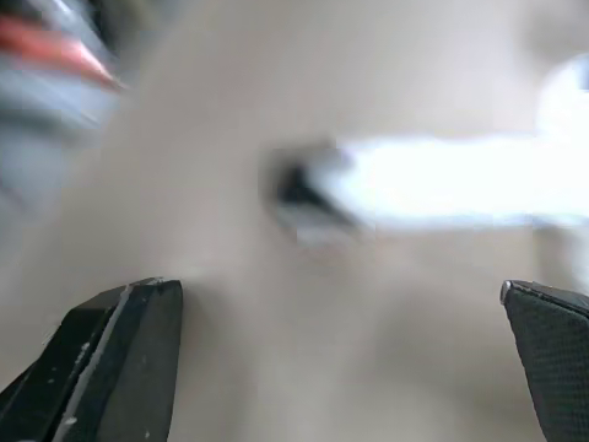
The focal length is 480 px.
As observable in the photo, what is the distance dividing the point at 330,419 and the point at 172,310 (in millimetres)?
40

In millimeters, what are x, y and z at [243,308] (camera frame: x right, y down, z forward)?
(-11, 19, 103)

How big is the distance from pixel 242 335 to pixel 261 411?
0.052 feet

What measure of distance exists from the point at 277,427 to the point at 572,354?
5.5 centimetres

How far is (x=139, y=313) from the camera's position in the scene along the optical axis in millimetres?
74

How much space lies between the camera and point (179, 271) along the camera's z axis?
0.101m

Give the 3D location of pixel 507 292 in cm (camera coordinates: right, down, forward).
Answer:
(4.4, 1.5, 9.8)

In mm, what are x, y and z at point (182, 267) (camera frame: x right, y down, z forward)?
(-24, 10, 102)

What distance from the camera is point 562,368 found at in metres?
0.079

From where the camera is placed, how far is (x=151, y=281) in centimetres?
8.8

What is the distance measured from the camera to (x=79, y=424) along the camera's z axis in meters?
0.057

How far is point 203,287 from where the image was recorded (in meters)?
0.101

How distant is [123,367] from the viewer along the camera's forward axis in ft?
0.215

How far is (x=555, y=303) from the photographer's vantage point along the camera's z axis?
0.082 metres

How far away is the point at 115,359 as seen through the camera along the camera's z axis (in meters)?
0.065
